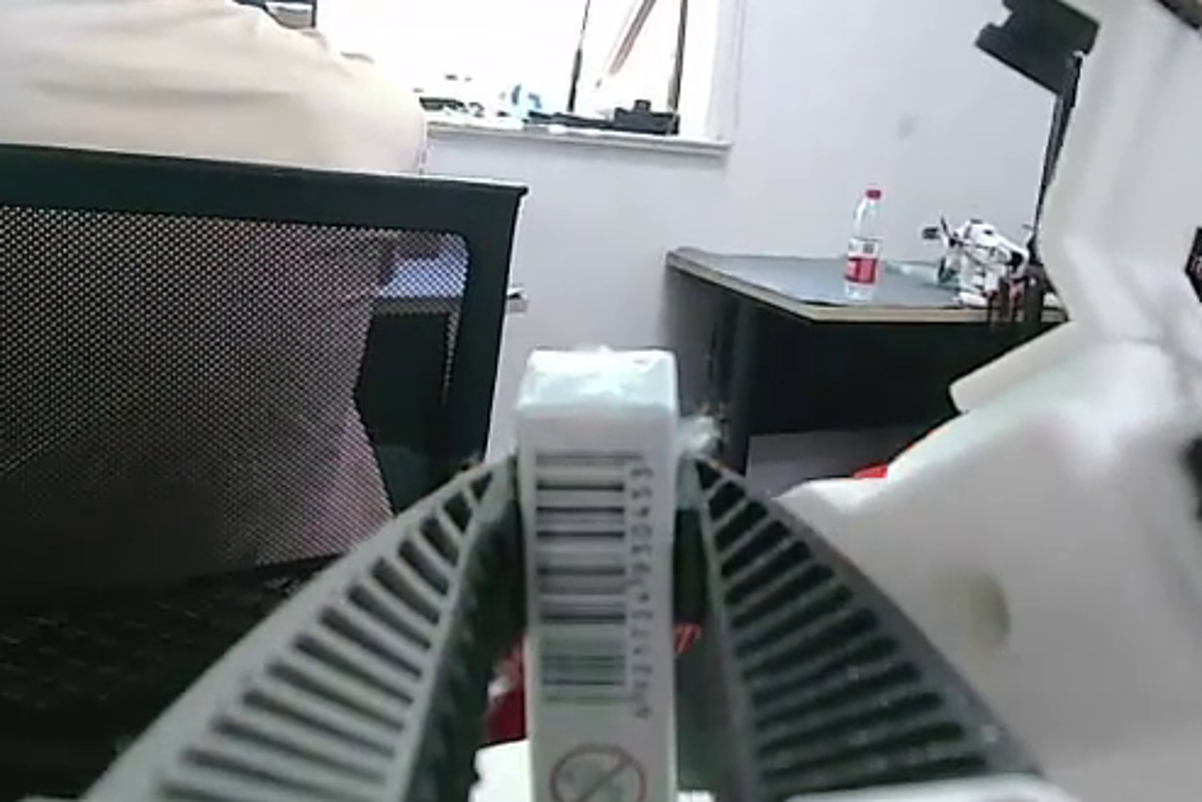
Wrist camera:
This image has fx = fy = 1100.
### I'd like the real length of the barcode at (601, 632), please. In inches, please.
1.1 inches

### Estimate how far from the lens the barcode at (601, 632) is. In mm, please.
121 millimeters

